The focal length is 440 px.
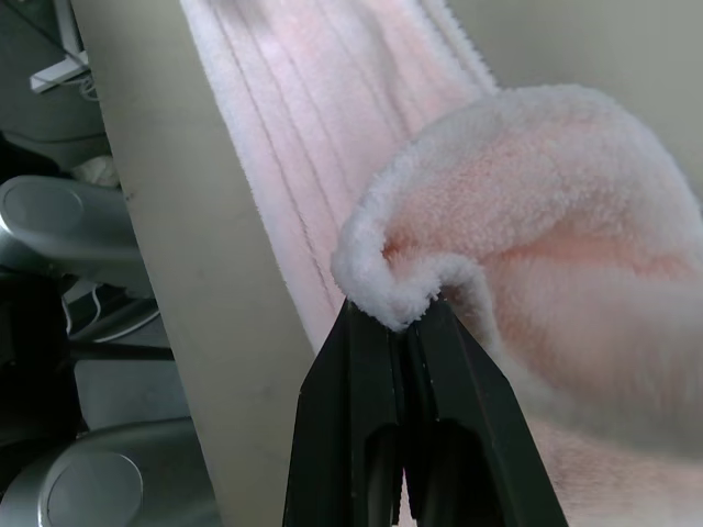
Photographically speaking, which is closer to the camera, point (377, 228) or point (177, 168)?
point (377, 228)

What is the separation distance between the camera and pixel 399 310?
0.234ft

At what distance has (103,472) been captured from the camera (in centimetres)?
29.1

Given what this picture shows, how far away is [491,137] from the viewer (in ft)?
0.300

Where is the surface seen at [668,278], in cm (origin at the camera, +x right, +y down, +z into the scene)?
(7.8, 0.4, 10.3)

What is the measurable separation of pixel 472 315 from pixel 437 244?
0.016 metres

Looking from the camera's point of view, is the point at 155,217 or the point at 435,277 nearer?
the point at 435,277

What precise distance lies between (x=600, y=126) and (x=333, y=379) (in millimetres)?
85

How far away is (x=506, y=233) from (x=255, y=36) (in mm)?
180

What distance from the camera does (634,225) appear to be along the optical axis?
0.103 metres

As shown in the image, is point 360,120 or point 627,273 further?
point 360,120

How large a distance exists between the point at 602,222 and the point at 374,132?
4.18 inches

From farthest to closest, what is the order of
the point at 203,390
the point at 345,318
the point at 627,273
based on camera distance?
the point at 203,390 > the point at 627,273 > the point at 345,318

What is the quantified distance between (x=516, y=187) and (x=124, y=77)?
0.724 feet

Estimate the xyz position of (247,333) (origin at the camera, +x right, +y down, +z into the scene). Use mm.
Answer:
(-39, 28, 171)

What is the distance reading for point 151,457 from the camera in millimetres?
319

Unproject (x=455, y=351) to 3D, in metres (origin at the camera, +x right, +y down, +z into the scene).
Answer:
(0.017, 0.014, 0.067)

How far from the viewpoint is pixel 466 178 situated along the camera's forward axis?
0.090 metres

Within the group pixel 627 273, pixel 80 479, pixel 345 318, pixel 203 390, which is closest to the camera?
pixel 345 318

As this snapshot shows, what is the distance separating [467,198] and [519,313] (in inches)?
1.23

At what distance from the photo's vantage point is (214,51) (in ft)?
0.718

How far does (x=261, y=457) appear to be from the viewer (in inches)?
6.14

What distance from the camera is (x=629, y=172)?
3.94 inches
